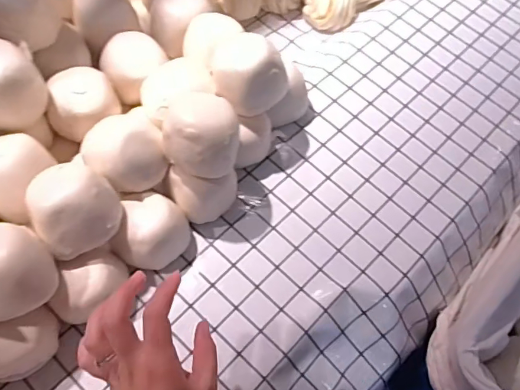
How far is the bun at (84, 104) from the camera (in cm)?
55.7
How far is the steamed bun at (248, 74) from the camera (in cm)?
54.8
